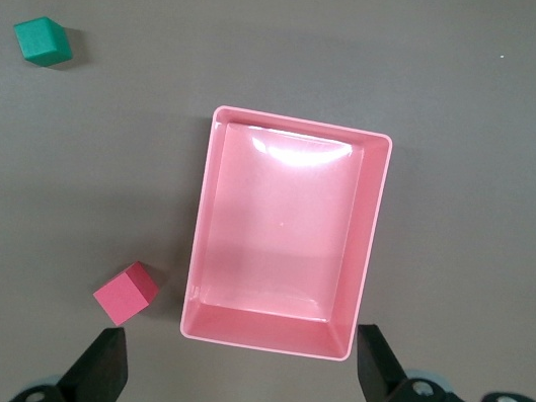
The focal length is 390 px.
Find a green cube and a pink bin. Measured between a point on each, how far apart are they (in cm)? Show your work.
Green cube: at (44, 42), depth ≈ 54.7 cm
Pink bin: at (291, 195), depth ≈ 62.1 cm
Gap in the image plane ≈ 41.4 cm
Depth gap = 62.1 - 54.7 = 7.4 cm
Straight-line distance = sqrt(gap in the image plane^2 + depth gap^2) = sqrt(41.4^2 + 7.4^2) = 42.1 cm
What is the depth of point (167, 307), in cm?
64.0
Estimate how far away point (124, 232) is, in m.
0.626
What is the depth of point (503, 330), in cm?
65.3
